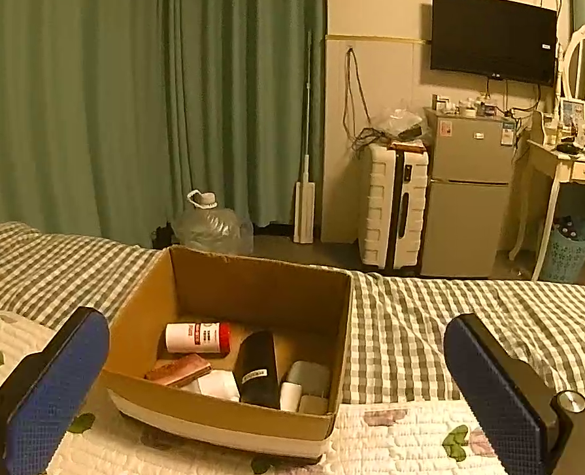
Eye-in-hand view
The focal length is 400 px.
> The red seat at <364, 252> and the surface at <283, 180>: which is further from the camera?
Red seat not found.
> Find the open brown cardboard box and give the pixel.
<239, 345>
